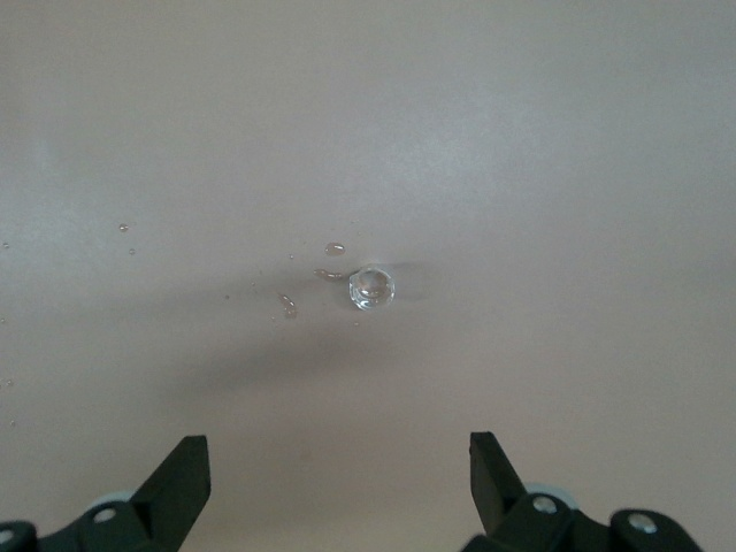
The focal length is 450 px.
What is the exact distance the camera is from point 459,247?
0.555 m

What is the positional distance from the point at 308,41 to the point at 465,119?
206 millimetres

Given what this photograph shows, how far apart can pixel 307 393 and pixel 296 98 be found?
0.371m

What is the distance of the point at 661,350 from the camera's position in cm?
57.4

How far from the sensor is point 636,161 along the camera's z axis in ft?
1.765

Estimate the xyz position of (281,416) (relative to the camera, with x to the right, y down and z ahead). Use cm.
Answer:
(-11.9, 18.5, 59.1)

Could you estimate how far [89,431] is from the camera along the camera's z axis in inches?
23.48

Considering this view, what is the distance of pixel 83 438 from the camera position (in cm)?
59.8

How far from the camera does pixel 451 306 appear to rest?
1.860ft

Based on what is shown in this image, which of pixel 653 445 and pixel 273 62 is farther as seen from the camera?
pixel 653 445

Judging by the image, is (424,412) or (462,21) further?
(424,412)

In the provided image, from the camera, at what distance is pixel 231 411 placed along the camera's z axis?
1.935 feet

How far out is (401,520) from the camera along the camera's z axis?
614mm

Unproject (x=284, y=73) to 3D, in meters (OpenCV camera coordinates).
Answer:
(-0.102, -0.243, 0.526)

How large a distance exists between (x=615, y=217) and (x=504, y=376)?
0.799 ft

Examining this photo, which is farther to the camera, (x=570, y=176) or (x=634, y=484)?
(x=634, y=484)

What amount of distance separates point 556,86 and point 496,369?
356 mm
